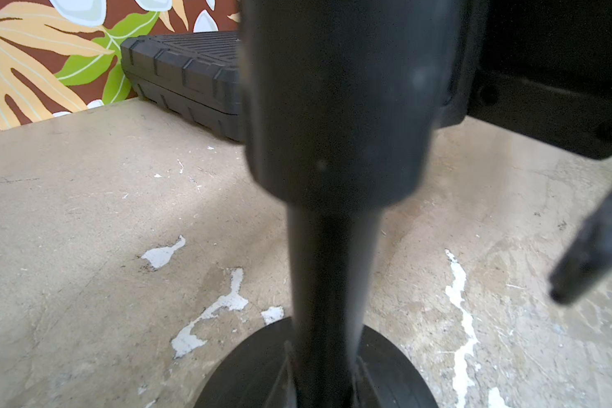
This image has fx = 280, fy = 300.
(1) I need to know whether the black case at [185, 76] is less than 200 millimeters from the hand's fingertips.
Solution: No
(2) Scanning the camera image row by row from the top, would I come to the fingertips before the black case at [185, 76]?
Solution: No
